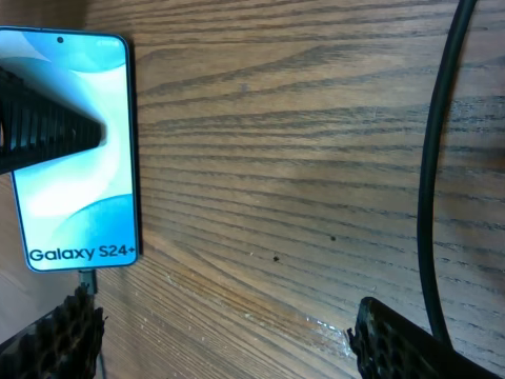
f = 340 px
Q1. How far into the scene is the phone at (74, 190), counting from the camera?
A1. approximately 22.2 cm

Q2. sideways move needed to align with the phone at (74, 190)?
A2. left by 10.5 cm

